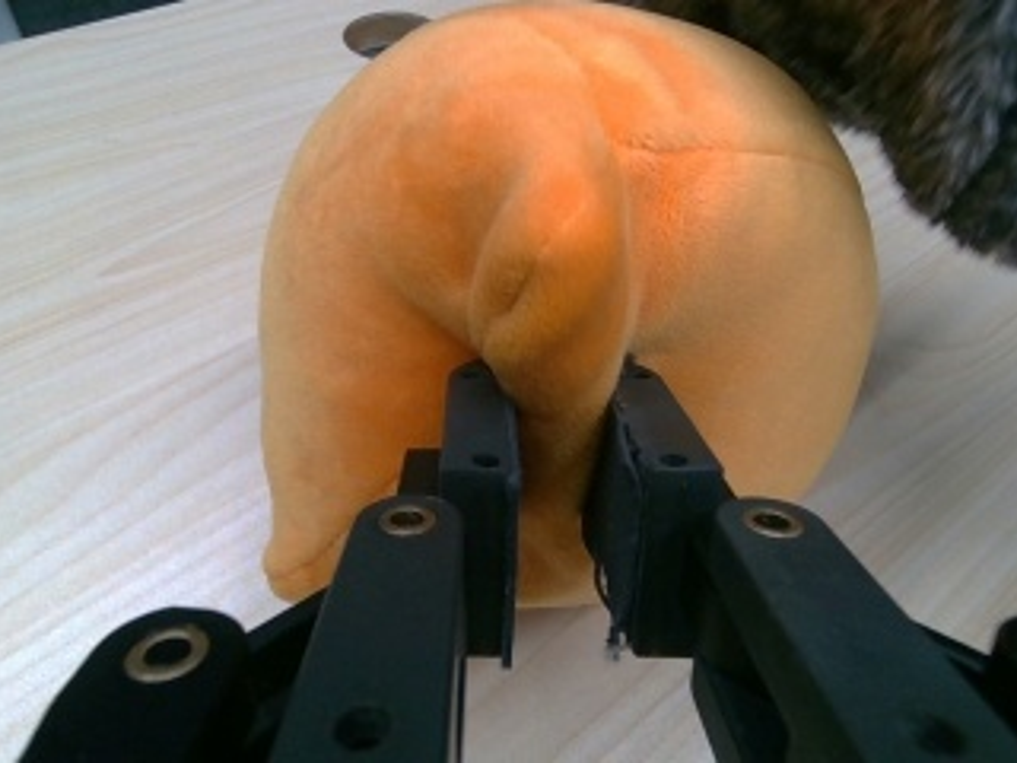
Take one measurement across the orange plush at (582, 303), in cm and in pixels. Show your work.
True span ≈ 10.2 cm
Endpoints: (262, 303), (875, 303)
Span in pixels = 875 − 262 = 613 px
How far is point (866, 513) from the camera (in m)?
0.196
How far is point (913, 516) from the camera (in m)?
0.196
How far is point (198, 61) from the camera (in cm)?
31.6
